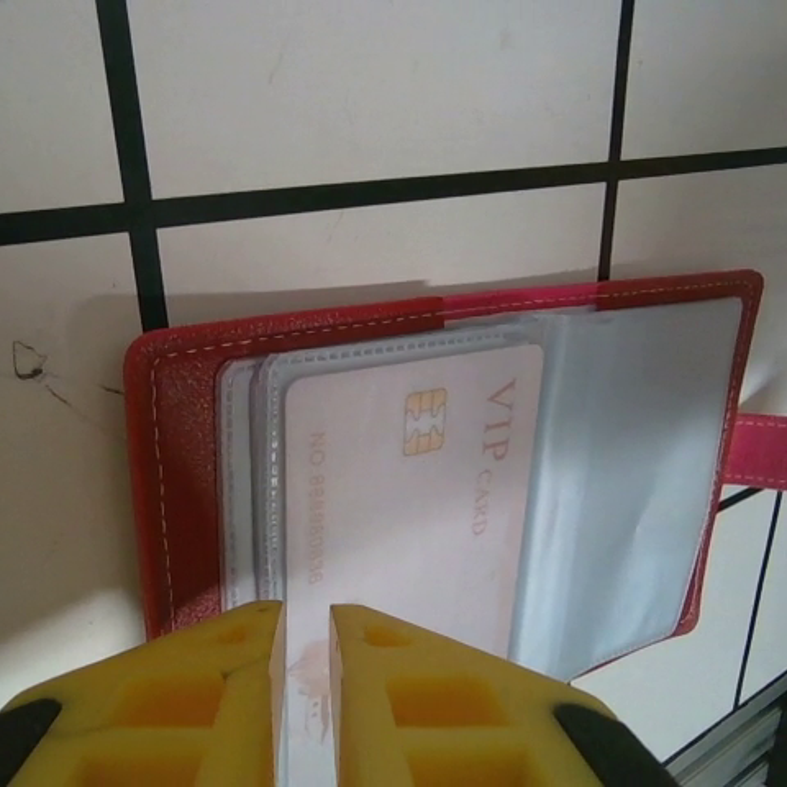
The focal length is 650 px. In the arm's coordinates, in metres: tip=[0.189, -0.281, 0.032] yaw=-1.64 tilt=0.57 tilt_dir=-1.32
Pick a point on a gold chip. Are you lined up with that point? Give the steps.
Gold chip: pixel (427, 422)
Where the gripper would land: (261, 585)
Error right in the image ≈ 0.033 m
Error up in the image ≈ 0.022 m
Image right, in the arm's axes = (cos(yaw), sin(yaw)) = (cos(-1.64), sin(-1.64)) = (-0.069, -0.998)
Image up, in the arm's axes = (-sin(yaw), cos(yaw)) = (0.998, -0.069)
Move = error right × image right + error up × image up = 0.033 × (-0.069, -0.998) + 0.022 × (0.998, -0.069) = (0.020, -0.034) m
Target = tip + move = (0.189, -0.281) + (0.020, -0.034) = (0.209, -0.315) m
Length of the move = √(0.020² + (-0.034)²) = 0.039 m
Lined up (within 0.02 m)? 0.039 ≥ 0.02, so no
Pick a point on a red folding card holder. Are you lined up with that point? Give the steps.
Red folding card holder: pixel (179, 492)
Where the gripper would land: (261, 585)
Error right in the image ≈ -0.011 m
Error up in the image ≈ 0.018 m
Image right, in the arm's axes = (cos(yaw), sin(yaw)) = (cos(-1.64), sin(-1.64)) = (-0.069, -0.998)
Image up, in the arm's axes = (-sin(yaw), cos(yaw)) = (0.998, -0.069)
Move = error right × image right + error up × image up = -0.011 × (-0.069, -0.998) + 0.018 × (0.998, -0.069) = (0.019, 0.010) m
Target = tip + move = (0.189, -0.281) + (0.019, 0.010) = (0.208, -0.271) m
Length of the move = √(0.019² + 0.010²) = 0.021 m
Lined up (within 0.02 m)? 0.021 ≥ 0.02, so no
